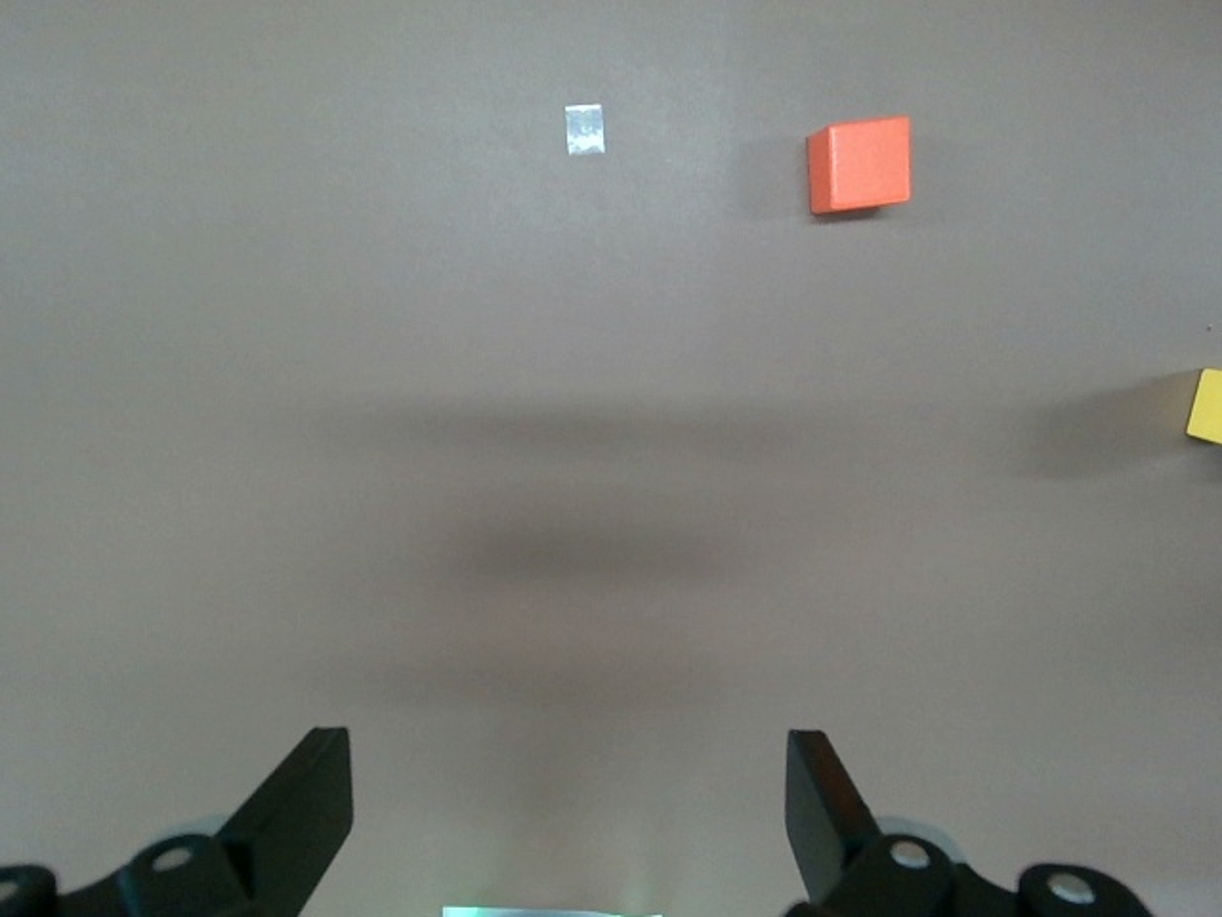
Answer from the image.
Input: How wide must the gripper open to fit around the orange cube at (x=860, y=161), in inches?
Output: 2.3 inches.
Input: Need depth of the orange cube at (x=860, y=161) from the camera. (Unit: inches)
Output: 17.6 inches.
